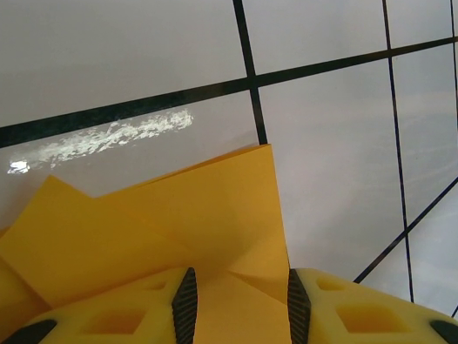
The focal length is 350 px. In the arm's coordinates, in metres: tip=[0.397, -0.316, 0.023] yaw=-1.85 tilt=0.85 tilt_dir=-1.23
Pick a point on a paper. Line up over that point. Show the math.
Paper: pixel (178, 216)
Where the gripper would land: (214, 272)
Offset right in the image ≈ -0.013 m
Offset up in the image ≈ 0.018 m
Image right, in the arm's axes = (cos(yaw), sin(yaw)) = (cos(-1.85), sin(-1.85)) = (-0.276, -0.961)
Image up, in the arm's axes = (-sin(yaw), cos(yaw)) = (0.961, -0.276)
Move = offset right × image right + offset up × image up = -0.013 × (-0.276, -0.961) + 0.018 × (0.961, -0.276) = (0.021, 0.008) m
Target = tip + move = (0.397, -0.316) + (0.021, 0.008) = (0.418, -0.308) m
Length of the move = √(0.021² + 0.008²) = 0.022 m
Lined up already (within 0.02 m)? 0.022 ≥ 0.02, so no
